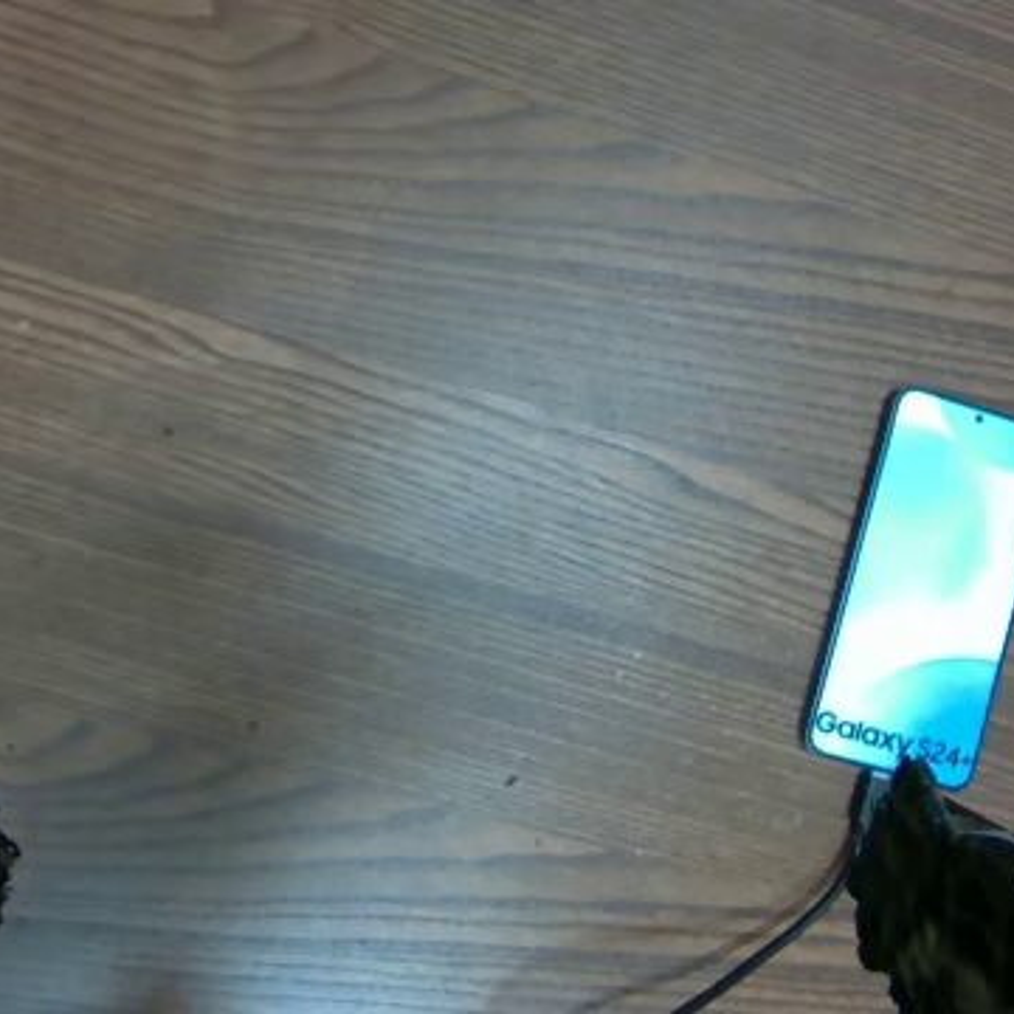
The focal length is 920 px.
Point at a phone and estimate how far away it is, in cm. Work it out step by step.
Location: (947, 522)
Edge pixels: (885, 769), (980, 406)
Apparent size = √((980 - 885)² + (769 - 406)²) = 375 px
True size ≈ 15.6 cm
Depth = focal length × true size / apparent size = 920 × 15.6 / 375 = 38.3 cm
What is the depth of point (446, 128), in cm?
36.7
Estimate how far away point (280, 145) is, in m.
0.360
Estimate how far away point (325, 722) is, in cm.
35.9
